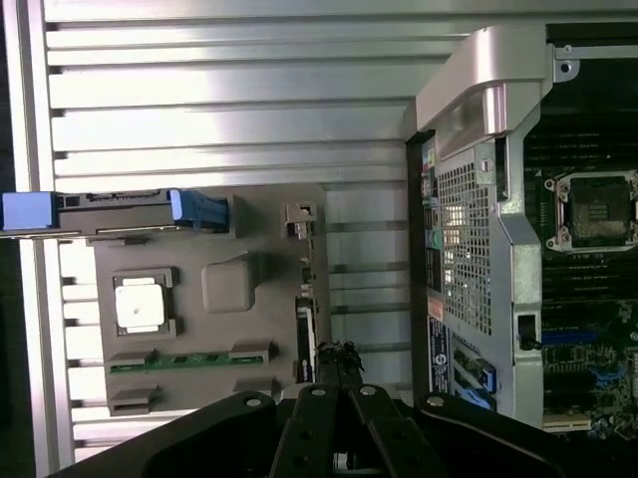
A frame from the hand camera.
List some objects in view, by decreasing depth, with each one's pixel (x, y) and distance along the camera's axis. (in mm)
gray foam tray: [260, 229], 372 mm
green computer motherboard: [581, 177], 363 mm
silver computer case: [480, 107], 229 mm

